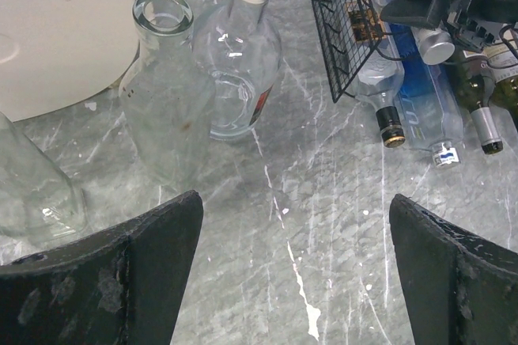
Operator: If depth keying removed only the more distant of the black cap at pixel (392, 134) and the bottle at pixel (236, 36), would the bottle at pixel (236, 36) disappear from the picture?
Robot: no
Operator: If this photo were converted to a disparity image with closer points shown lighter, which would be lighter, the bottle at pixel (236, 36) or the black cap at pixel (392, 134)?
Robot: the bottle
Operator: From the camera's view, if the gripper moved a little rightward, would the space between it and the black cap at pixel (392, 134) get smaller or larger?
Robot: smaller
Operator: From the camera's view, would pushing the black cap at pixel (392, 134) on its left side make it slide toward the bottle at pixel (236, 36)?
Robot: no
